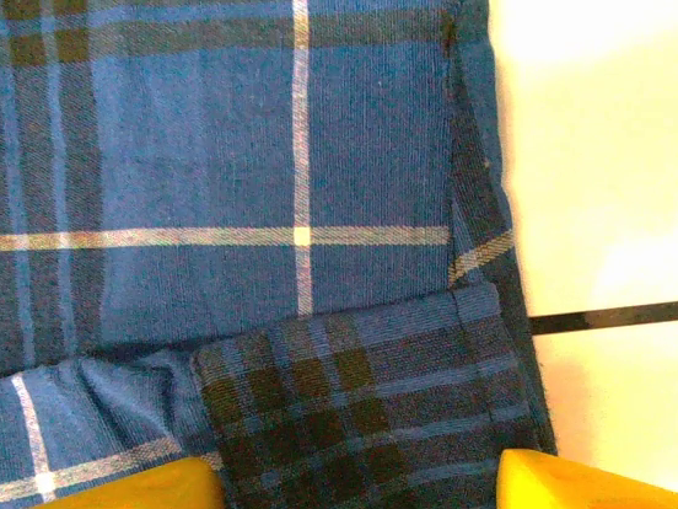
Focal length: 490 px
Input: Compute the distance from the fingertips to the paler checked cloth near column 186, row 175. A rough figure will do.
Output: 3 inches
